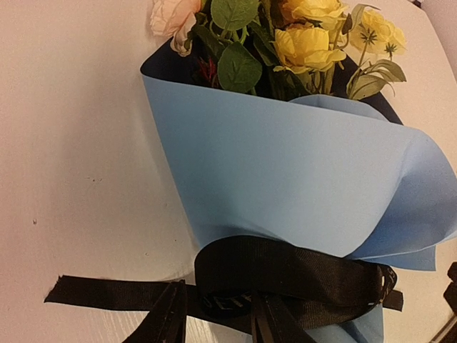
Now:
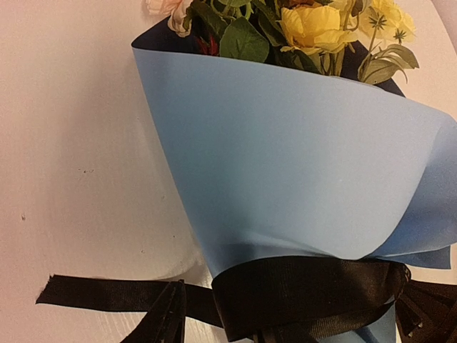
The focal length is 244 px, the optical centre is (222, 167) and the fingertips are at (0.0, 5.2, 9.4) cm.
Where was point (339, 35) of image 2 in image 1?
[328, 54]
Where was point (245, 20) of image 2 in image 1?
[240, 44]
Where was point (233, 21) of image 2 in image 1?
[230, 45]
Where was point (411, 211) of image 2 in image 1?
[390, 216]
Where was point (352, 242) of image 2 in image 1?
[331, 240]
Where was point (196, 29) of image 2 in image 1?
[196, 49]
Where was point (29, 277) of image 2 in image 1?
[39, 278]
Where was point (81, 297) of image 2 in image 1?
[88, 296]
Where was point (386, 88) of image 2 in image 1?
[372, 103]
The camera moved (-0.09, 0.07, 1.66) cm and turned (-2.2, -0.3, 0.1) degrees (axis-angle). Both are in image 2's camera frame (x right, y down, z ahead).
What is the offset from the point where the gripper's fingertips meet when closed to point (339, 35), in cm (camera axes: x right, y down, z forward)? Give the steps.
Match in image 1: (328, 54)
Lens distortion: too large to triangulate
Estimated depth: about 14.6 cm
Right of the camera: about 8.6 cm
Down from the camera: about -9.6 cm
Offset = (right, down, depth) - fingertips = (8.6, -9.6, 14.6) - (0.0, 5.2, 9.4) = (8.6, -14.8, 5.2) cm
If I closed now, would that point be between the fingertips? no
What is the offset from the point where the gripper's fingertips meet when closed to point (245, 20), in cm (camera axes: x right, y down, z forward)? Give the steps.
Match in image 1: (240, 44)
Lens distortion: too large to triangulate
Estimated depth: about 12.9 cm
Right of the camera: about 1.4 cm
Down from the camera: about -8.9 cm
Offset = (right, down, depth) - fingertips = (1.4, -8.9, 12.9) - (0.0, 5.2, 9.4) = (1.4, -14.1, 3.5) cm
If I closed now, would that point be between the fingertips? no
